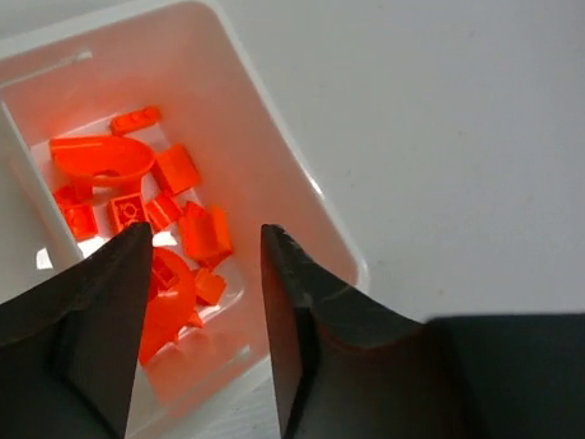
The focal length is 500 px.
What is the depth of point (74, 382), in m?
0.079
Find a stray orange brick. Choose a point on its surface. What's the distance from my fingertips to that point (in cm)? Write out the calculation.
Where the fingertips would meet: at (212, 234), depth ≈ 14.9 cm
Stray orange brick: at (176, 173), depth ≈ 25.5 cm
Ahead = object depth - fingertip depth = 25.5 - 14.9 = 10.6 cm
Right of the fingertips ≈ -2.3 cm
Down from the fingertips ≈ -2.0 cm
Straight-line distance = √(ahead² + right² + down²) = √(10.6² + (-2.3)² + (-2.0)²) = 11.0 cm
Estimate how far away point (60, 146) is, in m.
0.245
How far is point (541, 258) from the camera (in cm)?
35.3
